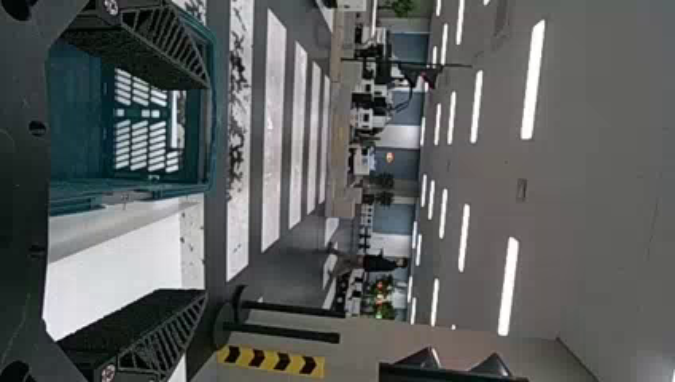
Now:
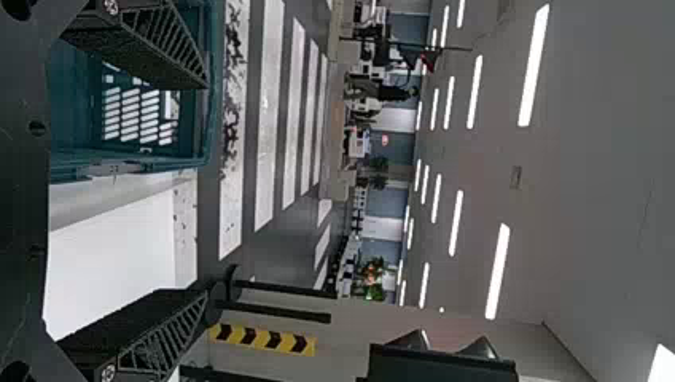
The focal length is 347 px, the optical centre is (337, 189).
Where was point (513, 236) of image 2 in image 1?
[522, 249]
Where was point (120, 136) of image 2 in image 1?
[130, 165]
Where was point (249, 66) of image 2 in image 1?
[253, 89]
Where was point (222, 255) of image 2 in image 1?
[229, 276]
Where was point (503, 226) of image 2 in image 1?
[512, 240]
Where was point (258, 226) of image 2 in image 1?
[265, 247]
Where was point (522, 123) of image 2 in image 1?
[525, 136]
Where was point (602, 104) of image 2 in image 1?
[603, 114]
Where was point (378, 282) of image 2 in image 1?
[388, 300]
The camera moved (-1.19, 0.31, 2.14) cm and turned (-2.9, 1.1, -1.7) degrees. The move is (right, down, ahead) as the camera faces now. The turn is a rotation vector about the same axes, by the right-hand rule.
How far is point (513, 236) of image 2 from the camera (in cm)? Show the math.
Same point in image 1: (522, 249)
Lens distortion: small
Without the rotation = (522, 249) rotated by (2.9, -1.1, 1.7) degrees = (511, 236)
Parallax in x = 511 − 513 = -2 px, too small to triangulate
Estimated depth ≈ 387.5 cm
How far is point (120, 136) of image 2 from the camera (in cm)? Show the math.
Same point in image 1: (130, 165)
Lens distortion: small
Without the rotation = (130, 165) rotated by (2.9, -1.1, 1.7) degrees = (121, 141)
Parallax in y = 141 − 136 = 5 px, too small to triangulate
Estimated depth ≈ 44.0 cm
